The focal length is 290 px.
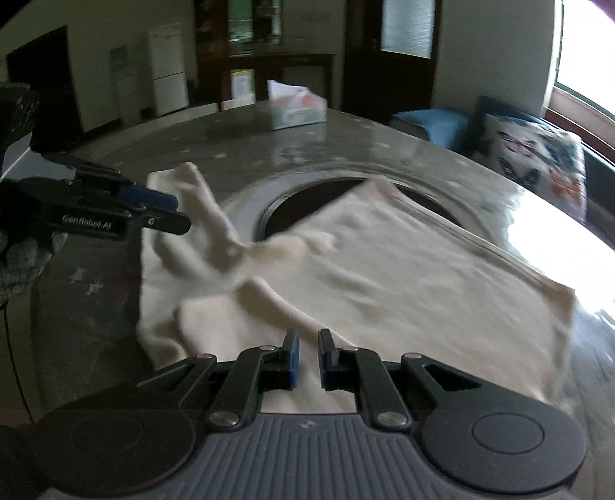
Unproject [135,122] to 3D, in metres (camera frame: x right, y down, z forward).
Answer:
(-2.598, -2.176, 3.334)

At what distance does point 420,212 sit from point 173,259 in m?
0.269

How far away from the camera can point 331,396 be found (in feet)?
0.511

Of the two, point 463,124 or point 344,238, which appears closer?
point 344,238

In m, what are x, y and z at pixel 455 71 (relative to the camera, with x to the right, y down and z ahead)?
(0.979, -1.296, 1.381)

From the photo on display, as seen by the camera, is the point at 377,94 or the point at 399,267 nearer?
the point at 399,267

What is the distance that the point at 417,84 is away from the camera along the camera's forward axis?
68.59 inches

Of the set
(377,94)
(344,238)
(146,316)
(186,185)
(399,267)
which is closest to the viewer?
(146,316)

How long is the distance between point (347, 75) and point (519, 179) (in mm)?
1747

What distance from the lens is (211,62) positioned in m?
3.335

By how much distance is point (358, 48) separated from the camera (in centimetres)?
191.2

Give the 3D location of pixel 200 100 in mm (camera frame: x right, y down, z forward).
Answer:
(-1714, -2640, 3770)

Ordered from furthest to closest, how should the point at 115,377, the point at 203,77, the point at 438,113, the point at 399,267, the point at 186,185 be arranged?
the point at 203,77 → the point at 438,113 → the point at 186,185 → the point at 399,267 → the point at 115,377

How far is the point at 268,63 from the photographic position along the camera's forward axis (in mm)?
2044

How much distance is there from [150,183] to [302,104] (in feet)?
1.119

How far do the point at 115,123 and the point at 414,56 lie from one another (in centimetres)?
421.1

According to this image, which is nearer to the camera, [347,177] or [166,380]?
[166,380]

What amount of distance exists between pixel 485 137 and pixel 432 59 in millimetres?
805

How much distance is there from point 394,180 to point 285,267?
0.747 ft

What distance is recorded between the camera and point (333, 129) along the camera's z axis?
529mm

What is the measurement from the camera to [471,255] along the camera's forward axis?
26.1cm

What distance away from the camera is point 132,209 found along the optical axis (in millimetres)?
177

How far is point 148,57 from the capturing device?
2.693 m
